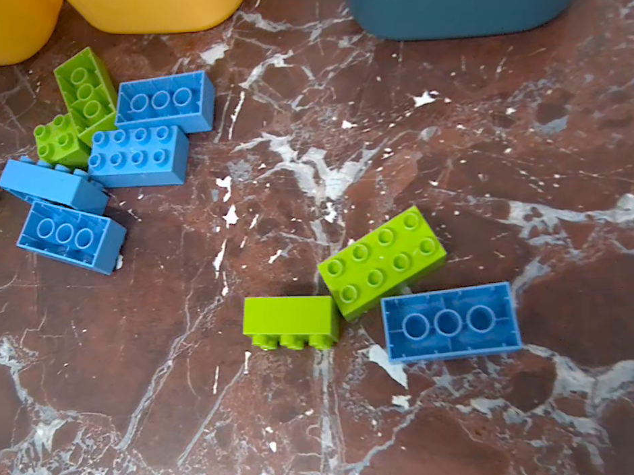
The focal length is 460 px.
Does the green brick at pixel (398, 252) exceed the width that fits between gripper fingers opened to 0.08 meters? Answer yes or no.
no
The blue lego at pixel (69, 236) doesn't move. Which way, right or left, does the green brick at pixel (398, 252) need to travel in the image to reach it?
left
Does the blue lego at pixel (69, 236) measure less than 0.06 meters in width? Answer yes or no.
yes
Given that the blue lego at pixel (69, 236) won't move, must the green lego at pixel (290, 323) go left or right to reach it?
left
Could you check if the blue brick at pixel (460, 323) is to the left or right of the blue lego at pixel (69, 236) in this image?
right
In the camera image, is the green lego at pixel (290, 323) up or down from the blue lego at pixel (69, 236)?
down
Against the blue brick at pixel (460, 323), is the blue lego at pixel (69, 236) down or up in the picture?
up
